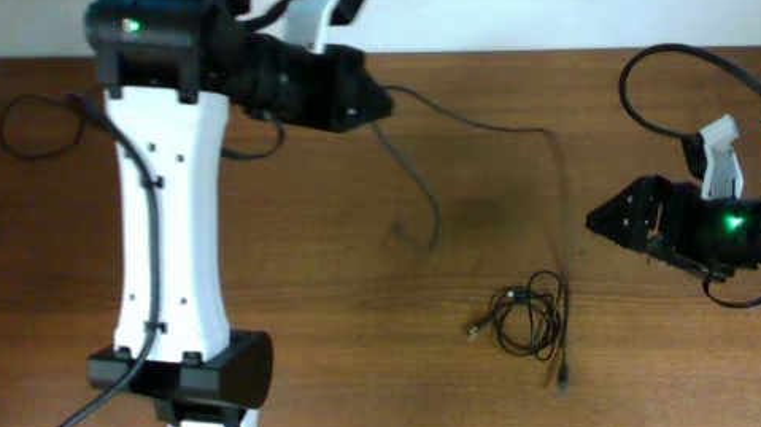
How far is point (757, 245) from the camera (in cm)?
59.6
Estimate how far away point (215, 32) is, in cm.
44.9
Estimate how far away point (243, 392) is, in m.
0.53
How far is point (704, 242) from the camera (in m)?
0.63
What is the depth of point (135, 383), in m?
0.53
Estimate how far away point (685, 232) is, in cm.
62.4
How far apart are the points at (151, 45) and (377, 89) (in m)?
0.24
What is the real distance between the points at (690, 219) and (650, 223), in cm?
3.5
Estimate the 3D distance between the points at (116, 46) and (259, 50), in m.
0.12
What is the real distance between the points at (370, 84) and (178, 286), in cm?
26.4
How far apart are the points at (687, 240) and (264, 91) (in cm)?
37.1
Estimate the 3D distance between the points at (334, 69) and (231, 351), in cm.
23.2
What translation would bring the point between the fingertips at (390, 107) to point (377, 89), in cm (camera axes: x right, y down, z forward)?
-1.0, -1.0, -2.4
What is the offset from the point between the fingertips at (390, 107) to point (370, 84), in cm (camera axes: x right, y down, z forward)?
-1.4, -1.2, -3.3
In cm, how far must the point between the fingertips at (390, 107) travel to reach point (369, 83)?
4.1
